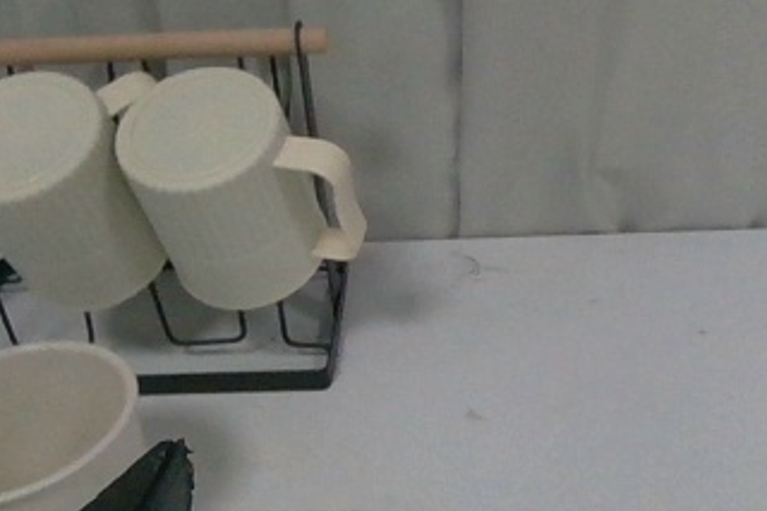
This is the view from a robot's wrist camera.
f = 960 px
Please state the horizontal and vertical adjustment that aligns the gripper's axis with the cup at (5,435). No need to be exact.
Move the gripper 8 inches to the left and 8 inches down.

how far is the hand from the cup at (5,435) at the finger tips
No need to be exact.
The cup at (5,435) is 15 inches away.

